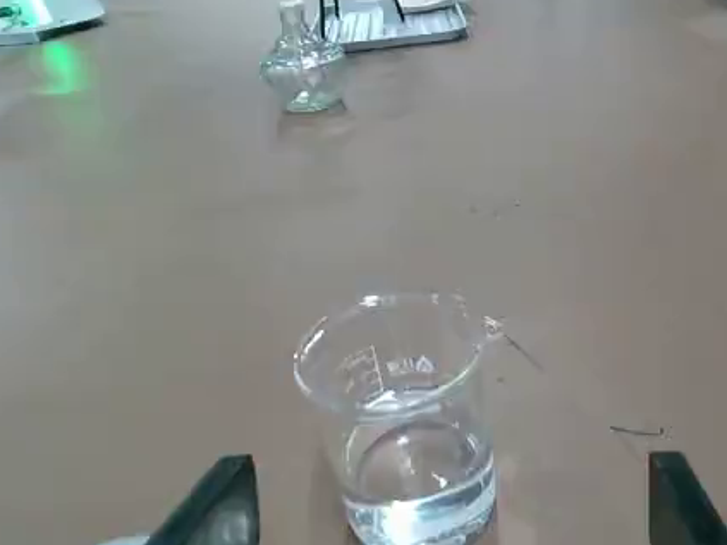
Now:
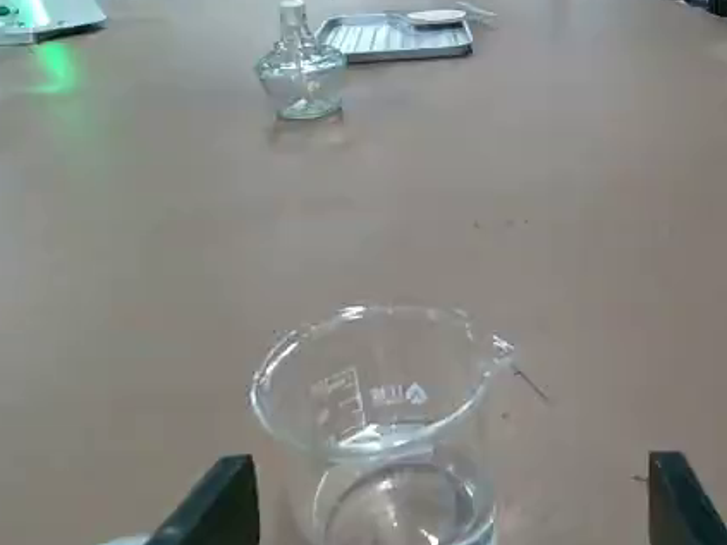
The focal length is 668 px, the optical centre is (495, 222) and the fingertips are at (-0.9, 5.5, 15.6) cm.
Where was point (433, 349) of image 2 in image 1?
[437, 329]
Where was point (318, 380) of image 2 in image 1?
[344, 357]
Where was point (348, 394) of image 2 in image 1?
[368, 367]
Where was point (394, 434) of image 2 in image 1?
[407, 398]
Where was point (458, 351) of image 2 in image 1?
[457, 329]
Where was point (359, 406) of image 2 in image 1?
[378, 376]
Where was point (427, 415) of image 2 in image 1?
[433, 381]
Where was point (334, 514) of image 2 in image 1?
[362, 463]
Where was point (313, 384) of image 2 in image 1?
[340, 360]
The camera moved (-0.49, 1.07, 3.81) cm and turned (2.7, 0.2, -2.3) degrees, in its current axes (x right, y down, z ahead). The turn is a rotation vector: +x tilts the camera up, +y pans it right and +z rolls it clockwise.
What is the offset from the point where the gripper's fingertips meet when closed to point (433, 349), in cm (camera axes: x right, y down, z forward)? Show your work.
Same point in image 1: (437, 329)
Lens distortion: small
With the camera's turn undone = (437, 329) rotated by (-2.7, -0.2, 2.3) degrees = (429, 359)
Shift in y = 359 - 349 = 10 px
Pixels from centre = 359 - 222 = 137 px
Depth = (focal length × move down - pixels from centre × move ahead) / shift = (668 × 1.07 - 137 × 3.81) / 10 = (714.76 - 521.97) / 10 = 192.79 / 10 = 19.3 cm
Right of the camera = (x - centre x) × depth / focal length = (433 - 495) × 19.3 / 668 = -1.8 cm
Down from the camera = (y - centre y) × depth / focal length = (349 - 222) × 19.3 / 668 = 3.7 cm
From the fingertips = (right, down, depth) - fingertips = (-1.8, 3.7, 19.3) - (-0.9, 5.5, 15.6) = (-0.9, -1.8, 3.7) cm
Between the fingers? no
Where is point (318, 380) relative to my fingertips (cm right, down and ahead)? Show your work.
Same point in image 1: (344, 357)
Lens distortion: small
With the camera's turn undone = (344, 357) rotated by (-2.7, -0.2, 2.3) degrees = (334, 384)
Shift in x = 334 - 318 = 16 px
Pixels from centre = 334 - 495 = -161 px
Depth = (focal length × move right - pixels from centre × move ahead) / shift = (668 × (-0.49) - (-161) × 3.81) / 16 = (-327.32 - (-613.41)) / 16 = 286.09 / 16 = 17.9 cm
Right of the camera = (x - centre x) × depth / focal length = (318 - 495) × 17.9 / 668 = -4.7 cm
Down from the camera = (y - centre y) × depth / focal length = (380 - 222) × 17.9 / 668 = 4.2 cm
From the fingertips = (right, down, depth) - fingertips = (-4.7, 4.2, 17.9) - (-0.9, 5.5, 15.6) = (-3.8, -1.3, 2.3) cm
Between the fingers? no
